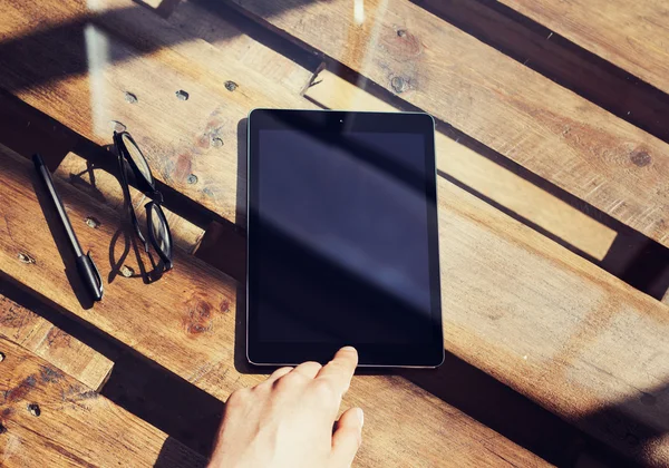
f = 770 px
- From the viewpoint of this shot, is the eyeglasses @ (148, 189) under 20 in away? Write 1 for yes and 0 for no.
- 0
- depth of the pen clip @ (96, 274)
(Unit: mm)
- roughly 677 mm
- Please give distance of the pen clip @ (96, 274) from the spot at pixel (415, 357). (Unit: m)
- roughly 0.291 m
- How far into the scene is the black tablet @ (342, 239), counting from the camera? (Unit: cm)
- roughly 69.1 cm
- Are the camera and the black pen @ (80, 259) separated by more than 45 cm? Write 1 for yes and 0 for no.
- 1
